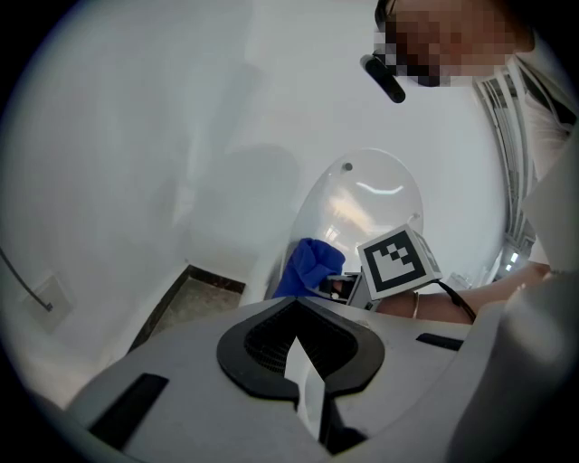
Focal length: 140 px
How much distance lies between pixel (x=237, y=316) and the cloth near (x=308, y=267), point to point?
Answer:
0.148m
What's the range from the camera to the cloth near (x=308, y=267)?
Answer:
0.210m
Looking at this photo, what's the depth of pixel (x=300, y=117)?
Answer:
0.435m
